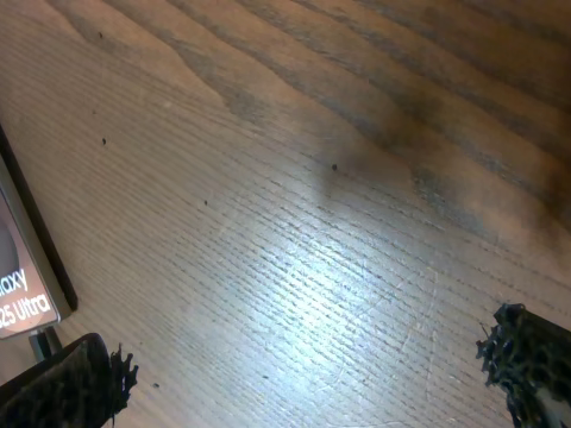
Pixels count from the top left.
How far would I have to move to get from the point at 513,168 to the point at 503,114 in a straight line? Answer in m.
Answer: 0.017 m.
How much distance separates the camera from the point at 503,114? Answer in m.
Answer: 0.119 m.
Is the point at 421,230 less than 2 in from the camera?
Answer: No.
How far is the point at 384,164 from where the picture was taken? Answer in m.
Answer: 0.136 m.
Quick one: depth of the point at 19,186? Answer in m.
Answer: 0.222 m.
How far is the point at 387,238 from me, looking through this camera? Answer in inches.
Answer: 5.6 in.
